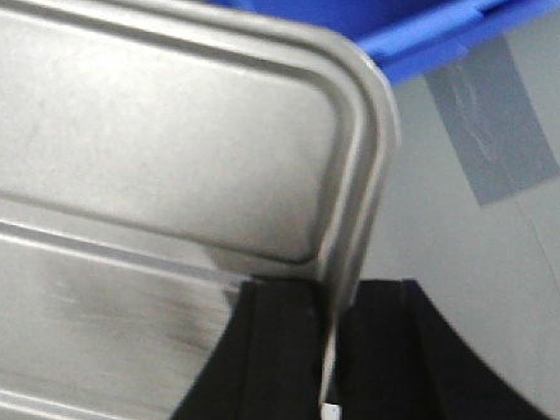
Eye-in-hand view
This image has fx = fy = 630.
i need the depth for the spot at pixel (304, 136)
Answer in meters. roughly 0.107 m
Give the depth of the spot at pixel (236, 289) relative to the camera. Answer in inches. roughly 4.9 in
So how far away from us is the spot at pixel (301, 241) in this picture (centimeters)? roughly 11.5 cm
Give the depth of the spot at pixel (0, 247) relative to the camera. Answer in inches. roughly 4.9 in
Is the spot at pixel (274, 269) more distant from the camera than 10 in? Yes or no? no
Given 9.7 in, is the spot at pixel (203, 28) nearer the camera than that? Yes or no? yes
